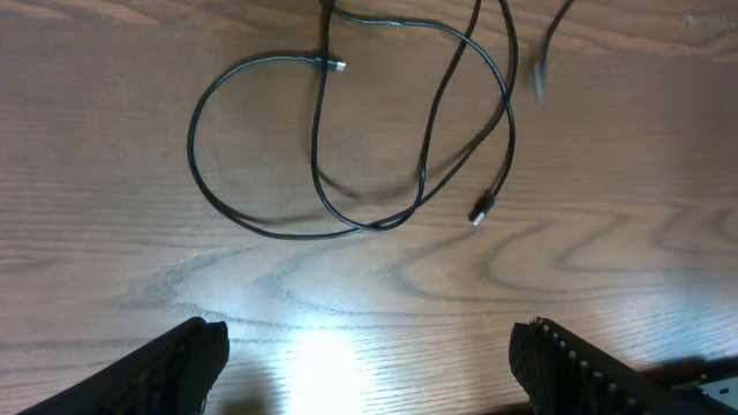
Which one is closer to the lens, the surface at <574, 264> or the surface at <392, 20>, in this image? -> The surface at <392, 20>
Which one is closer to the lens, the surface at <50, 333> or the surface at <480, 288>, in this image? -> The surface at <50, 333>
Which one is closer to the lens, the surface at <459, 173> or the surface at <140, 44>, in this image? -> The surface at <140, 44>
